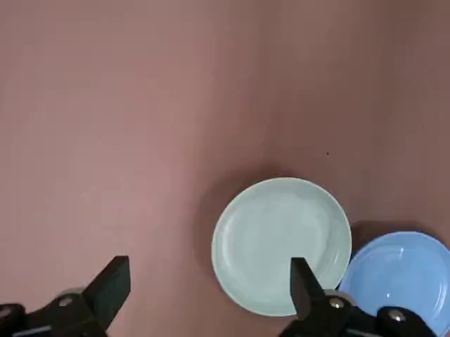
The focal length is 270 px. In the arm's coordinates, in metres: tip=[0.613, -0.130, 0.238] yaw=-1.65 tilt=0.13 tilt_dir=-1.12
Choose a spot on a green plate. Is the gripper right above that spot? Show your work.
Green plate: at (280, 243)
Spot straight below the gripper: (204, 198)
Error right in the image ≈ 0.110 m
Error up in the image ≈ -0.068 m
Image right, in the arm's axes = (cos(yaw), sin(yaw)) = (cos(-1.65), sin(-1.65)) = (-0.079, -0.997)
Image up, in the arm's axes = (-sin(yaw), cos(yaw)) = (0.997, -0.079)
Move = error right * image right + error up * image up = 0.110 * (-0.079, -0.997) + (-0.068) * (0.997, -0.079) = (-0.076, -0.104) m
Target = tip + move = (0.613, -0.130) + (-0.076, -0.104) = (0.537, -0.234) m
Length of the move = sqrt((-0.076)^2 + (-0.104)^2) = 0.129 m
Lined up (within 0.02 m)? 0.129 >= 0.02, so no
